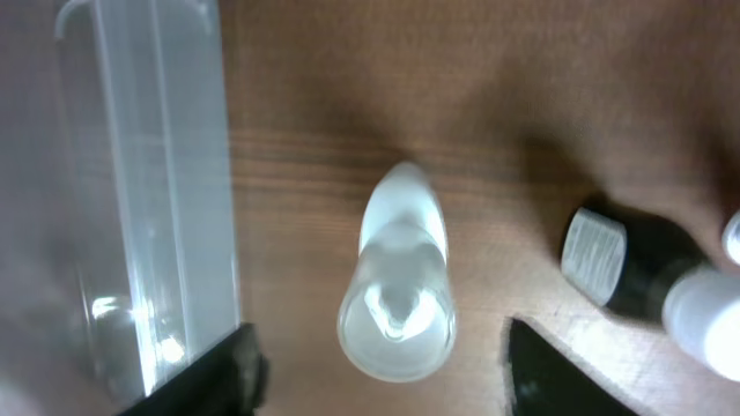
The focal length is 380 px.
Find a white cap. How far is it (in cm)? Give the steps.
Location: (702, 301)
Endpoints: (701, 267), (701, 362)
Size in pixels = 362 - 267 = 95 px
Physical size ≈ 3.2 cm
Depth = focal length * physical size / size in pixels = 380 * 3.2 / 95 = 12.8 cm
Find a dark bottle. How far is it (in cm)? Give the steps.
Location: (636, 264)
Endpoints: (642, 320), (689, 237)
Size in pixels = sqrt((689 - 642)^2 + (320 - 237)^2) = 95 px
Physical size ≈ 4.0 cm
Depth = focal length * physical size / size in pixels = 380 * 4.0 / 95 = 16.0 cm
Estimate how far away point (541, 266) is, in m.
0.23
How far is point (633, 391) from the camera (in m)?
0.23
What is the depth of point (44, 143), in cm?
25.1
